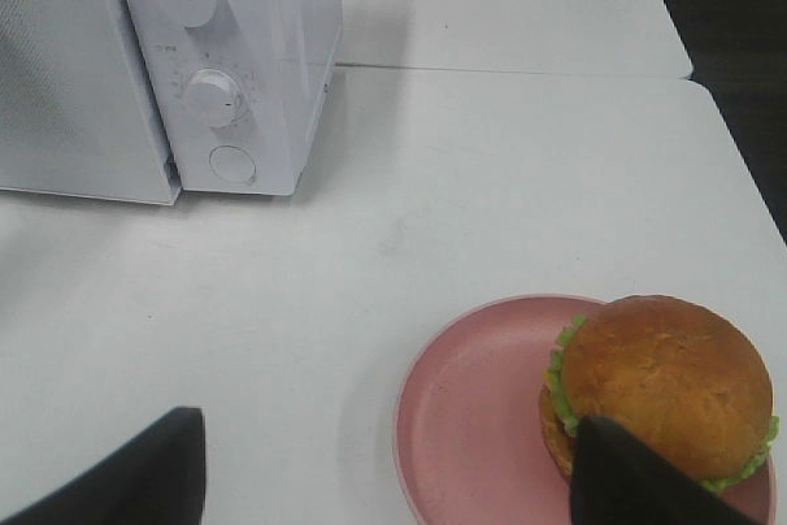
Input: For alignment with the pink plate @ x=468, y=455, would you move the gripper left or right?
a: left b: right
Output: b
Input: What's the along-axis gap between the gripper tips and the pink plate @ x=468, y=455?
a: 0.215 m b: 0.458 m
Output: a
